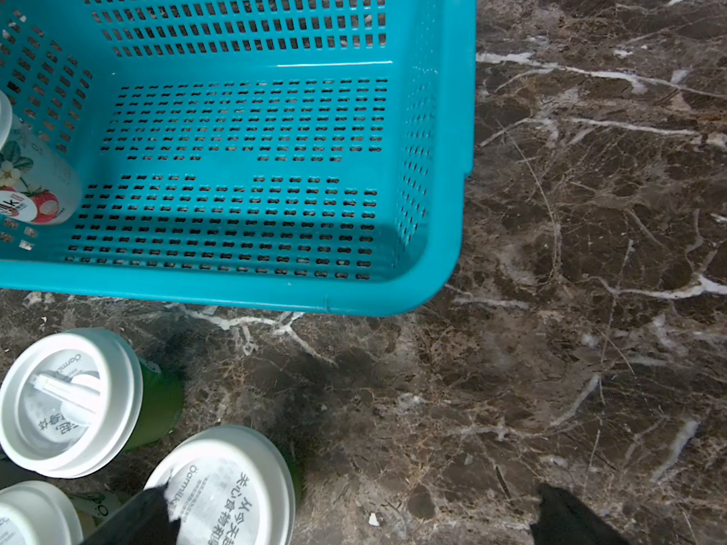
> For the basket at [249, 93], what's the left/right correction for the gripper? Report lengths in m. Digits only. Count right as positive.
-0.090
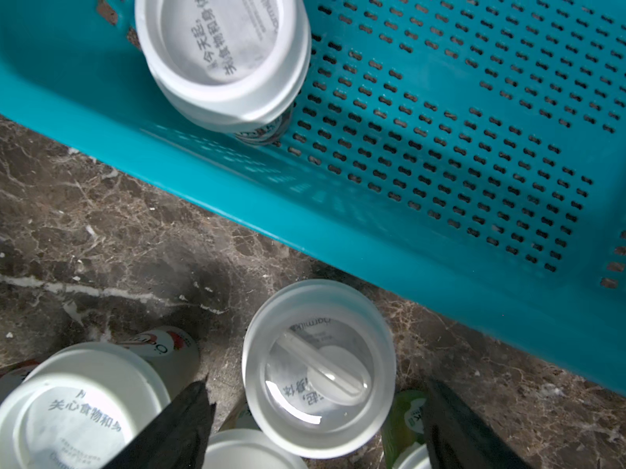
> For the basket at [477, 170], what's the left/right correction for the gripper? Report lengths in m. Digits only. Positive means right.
0.113
